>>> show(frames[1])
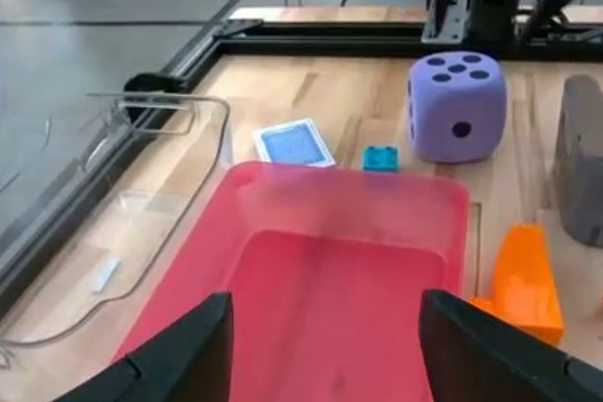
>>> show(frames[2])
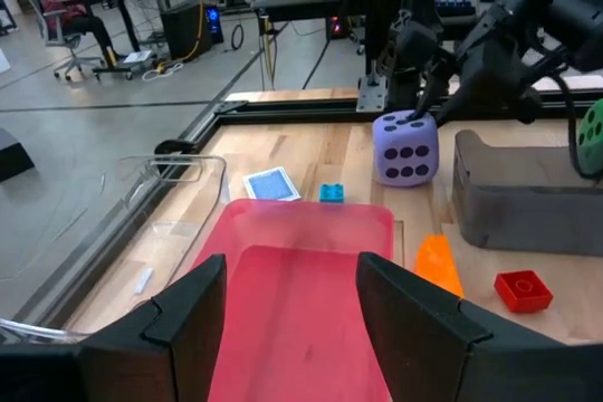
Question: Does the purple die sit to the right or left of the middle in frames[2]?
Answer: right

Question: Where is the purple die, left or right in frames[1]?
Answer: right

